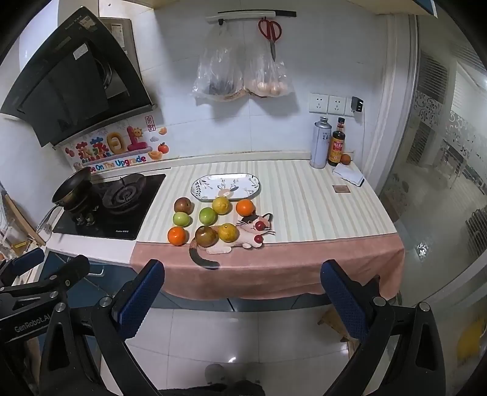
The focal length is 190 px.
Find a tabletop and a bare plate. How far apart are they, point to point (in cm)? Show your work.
Tabletop: at (320, 198), depth ~ 69.9 cm
Bare plate: at (198, 186), depth ~ 78.0 cm
Gap in the image plane ~ 49.5 cm
Depth gap = 78.0 - 69.9 = 8.1 cm
Total distance = sqrt(gap in the image plane**2 + depth gap**2) = sqrt(49.5**2 + 8.1**2) = 50.2 cm
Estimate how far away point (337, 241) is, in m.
0.554
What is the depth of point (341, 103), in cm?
66.9
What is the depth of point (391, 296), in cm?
58.0
